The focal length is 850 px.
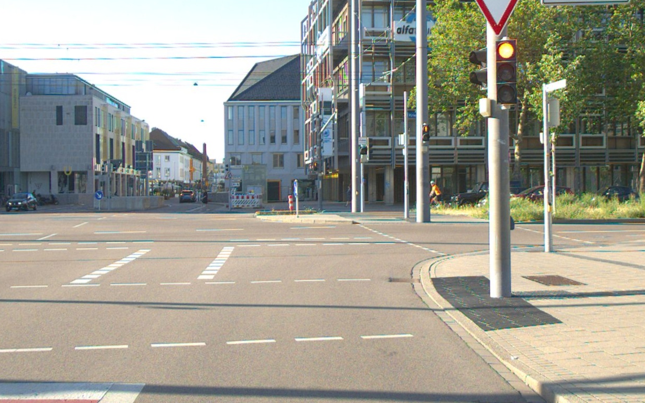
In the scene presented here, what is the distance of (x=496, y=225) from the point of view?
27567mm

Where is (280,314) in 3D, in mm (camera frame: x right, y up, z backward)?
(-486, -1254, -9869)

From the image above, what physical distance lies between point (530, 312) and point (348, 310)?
2119 mm

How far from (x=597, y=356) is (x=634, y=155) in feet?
214

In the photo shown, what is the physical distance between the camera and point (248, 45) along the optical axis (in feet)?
112

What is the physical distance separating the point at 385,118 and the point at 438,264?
51910 mm

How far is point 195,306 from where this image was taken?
416 inches

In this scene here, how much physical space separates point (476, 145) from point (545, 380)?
61262 millimetres

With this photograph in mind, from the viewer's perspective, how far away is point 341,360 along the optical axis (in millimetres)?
7404

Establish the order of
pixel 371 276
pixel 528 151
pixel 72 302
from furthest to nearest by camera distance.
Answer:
pixel 528 151 > pixel 371 276 > pixel 72 302

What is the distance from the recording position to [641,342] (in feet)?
25.5

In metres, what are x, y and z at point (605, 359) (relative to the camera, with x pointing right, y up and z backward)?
(2.40, -1.28, -7.22)

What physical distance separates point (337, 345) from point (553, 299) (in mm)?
3990

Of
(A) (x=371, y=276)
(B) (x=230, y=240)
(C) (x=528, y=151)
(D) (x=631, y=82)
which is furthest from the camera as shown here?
(C) (x=528, y=151)

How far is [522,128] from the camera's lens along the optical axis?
205 feet

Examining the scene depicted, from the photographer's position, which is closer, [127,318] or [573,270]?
[127,318]

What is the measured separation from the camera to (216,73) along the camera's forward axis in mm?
33949

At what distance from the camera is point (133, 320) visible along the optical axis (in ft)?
30.7

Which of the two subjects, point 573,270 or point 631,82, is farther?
point 631,82

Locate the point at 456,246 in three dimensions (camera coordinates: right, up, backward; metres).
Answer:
(3.23, -1.04, -20.51)

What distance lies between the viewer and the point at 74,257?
58.0 feet

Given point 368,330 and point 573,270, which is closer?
point 368,330

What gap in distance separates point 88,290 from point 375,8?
57.7 meters
